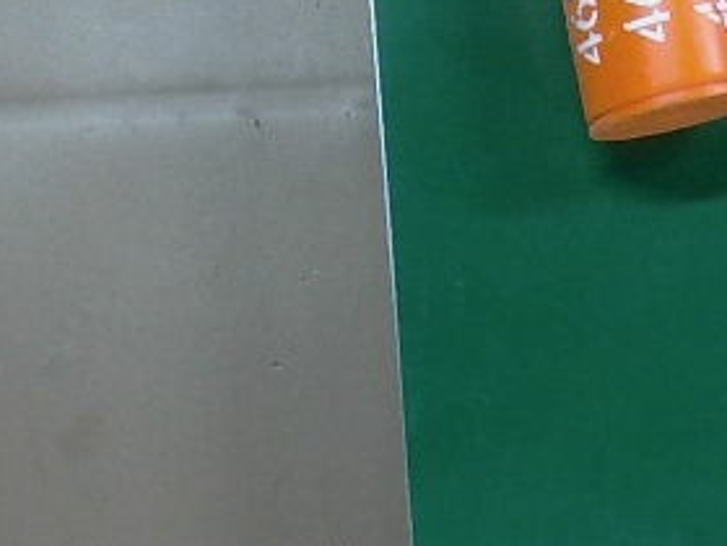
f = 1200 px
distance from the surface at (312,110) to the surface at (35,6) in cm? 9.9 cm.
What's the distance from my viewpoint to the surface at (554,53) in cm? 33.1 cm.
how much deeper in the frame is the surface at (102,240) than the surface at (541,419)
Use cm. 8.8 cm.
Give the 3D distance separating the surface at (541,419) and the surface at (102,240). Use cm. 17.0 cm.
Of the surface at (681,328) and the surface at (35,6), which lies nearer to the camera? The surface at (681,328).
